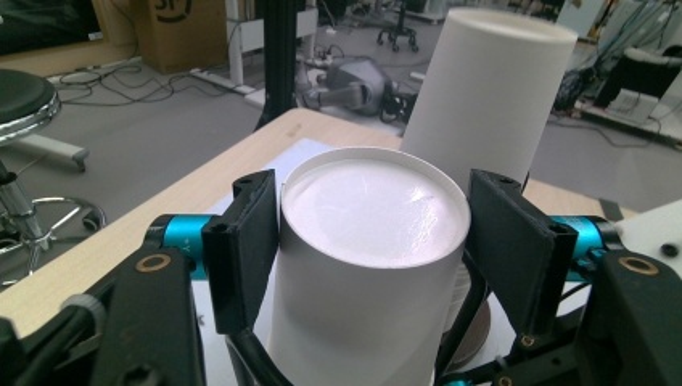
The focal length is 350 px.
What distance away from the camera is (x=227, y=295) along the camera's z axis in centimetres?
7.4

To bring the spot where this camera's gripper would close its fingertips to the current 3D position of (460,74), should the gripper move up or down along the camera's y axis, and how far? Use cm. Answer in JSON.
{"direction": "up", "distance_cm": 5.8}

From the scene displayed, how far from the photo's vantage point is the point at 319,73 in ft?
7.563

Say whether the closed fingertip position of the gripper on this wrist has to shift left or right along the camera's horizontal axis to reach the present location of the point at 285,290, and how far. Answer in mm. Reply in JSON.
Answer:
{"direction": "left", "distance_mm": 25}

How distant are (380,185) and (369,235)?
0.023 meters

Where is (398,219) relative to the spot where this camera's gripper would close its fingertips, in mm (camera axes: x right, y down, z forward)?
(6, 0, -18)

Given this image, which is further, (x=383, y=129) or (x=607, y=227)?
(x=383, y=129)

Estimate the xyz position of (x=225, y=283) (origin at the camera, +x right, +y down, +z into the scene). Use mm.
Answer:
(-24, 19, 73)

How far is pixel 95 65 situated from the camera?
214.7 centimetres

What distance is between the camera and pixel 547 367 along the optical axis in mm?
154

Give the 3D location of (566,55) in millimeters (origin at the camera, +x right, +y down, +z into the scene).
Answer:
(93, -57, 143)

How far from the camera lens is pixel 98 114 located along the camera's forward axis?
5.558 ft

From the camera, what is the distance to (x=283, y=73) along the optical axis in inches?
45.39

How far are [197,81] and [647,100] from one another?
2784 millimetres

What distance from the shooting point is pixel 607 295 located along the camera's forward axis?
0.063 metres

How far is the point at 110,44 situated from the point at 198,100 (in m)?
0.813

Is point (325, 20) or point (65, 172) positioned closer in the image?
point (65, 172)

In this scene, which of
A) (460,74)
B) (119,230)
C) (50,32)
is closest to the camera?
(460,74)

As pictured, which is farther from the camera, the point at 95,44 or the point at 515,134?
the point at 95,44

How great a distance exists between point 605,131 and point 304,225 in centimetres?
277.3

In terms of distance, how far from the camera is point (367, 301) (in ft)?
0.269

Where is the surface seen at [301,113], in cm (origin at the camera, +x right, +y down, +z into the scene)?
(-6.3, -12.6, 55.4)

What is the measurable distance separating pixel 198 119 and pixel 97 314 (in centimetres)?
185.6

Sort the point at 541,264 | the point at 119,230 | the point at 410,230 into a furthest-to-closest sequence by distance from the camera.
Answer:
the point at 119,230 → the point at 410,230 → the point at 541,264

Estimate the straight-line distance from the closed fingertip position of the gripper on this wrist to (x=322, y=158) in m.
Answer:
0.024

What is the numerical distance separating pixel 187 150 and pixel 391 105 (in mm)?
1045

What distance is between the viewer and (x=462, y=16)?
14.8 centimetres
